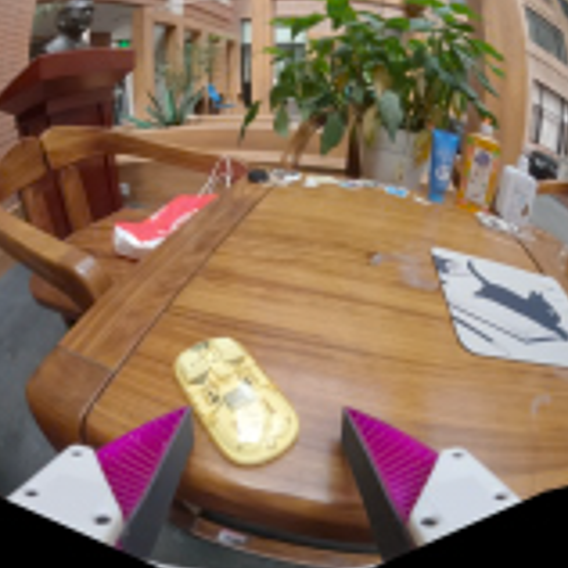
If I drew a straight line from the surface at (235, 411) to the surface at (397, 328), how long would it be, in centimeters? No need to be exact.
17 cm
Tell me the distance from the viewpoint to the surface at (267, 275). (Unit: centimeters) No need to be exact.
35 cm
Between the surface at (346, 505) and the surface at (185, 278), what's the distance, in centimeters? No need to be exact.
27 cm
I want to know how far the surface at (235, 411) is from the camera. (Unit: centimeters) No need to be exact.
19 cm
